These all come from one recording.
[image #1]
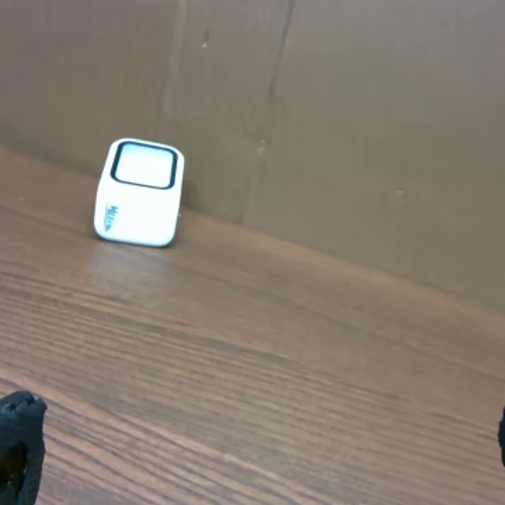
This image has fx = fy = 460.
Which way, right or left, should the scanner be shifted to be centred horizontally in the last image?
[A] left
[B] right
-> B
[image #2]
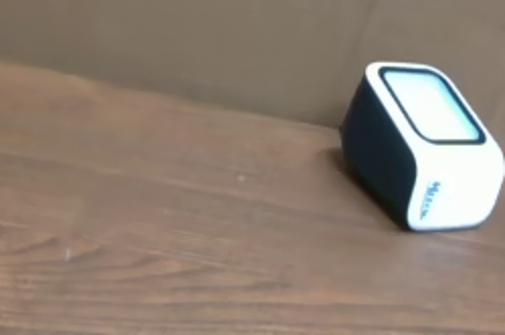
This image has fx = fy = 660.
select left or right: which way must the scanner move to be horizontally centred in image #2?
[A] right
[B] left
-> B
